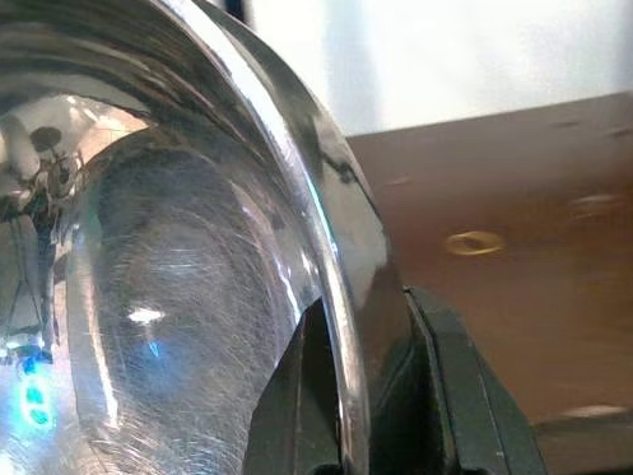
[request] Which is nearer to us in this shot, the point at (21, 447) or the point at (474, 473)?
[reply] point at (474, 473)
[request] So is the point at (172, 129) further from the camera than 8 cm, would you say?
[reply] yep
[request] Depth-wise, how much farther is the point at (60, 302) than the point at (172, 175), in cm? Just the number.
[reply] 2.2
[request] What depth does the camera see the point at (125, 157) at, in cm? Just the number.
[reply] 13.6
